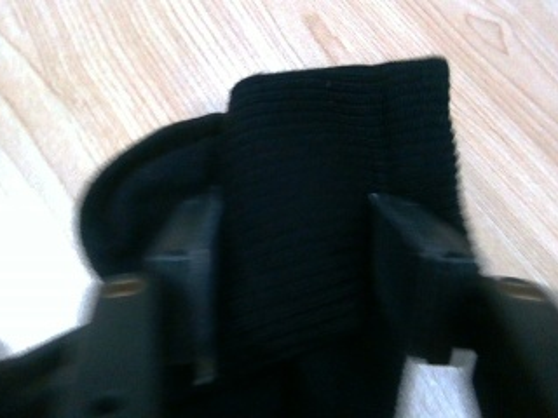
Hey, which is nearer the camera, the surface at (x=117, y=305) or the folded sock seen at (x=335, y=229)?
the surface at (x=117, y=305)
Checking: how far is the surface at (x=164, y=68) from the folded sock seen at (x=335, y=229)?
3.3 in
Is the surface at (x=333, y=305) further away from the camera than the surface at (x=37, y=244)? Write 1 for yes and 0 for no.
0
